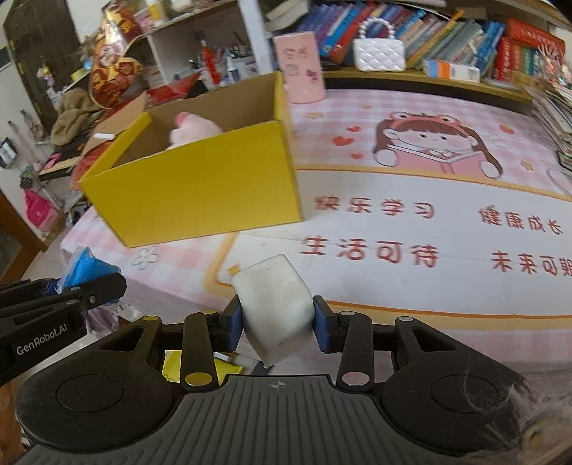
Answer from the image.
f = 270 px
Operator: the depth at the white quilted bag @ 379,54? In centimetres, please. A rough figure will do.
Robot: Maybe 49 centimetres.
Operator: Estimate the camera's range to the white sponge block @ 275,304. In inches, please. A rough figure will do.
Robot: The white sponge block @ 275,304 sits about 5 inches away.
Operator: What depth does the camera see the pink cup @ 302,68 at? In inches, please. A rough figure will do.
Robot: 19 inches from the camera.
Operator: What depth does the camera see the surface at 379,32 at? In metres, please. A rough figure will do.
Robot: It's roughly 0.47 metres from the lens.
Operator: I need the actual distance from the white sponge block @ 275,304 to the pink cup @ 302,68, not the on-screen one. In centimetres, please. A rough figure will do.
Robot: approx 52 centimetres
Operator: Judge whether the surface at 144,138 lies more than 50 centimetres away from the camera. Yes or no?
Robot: No.
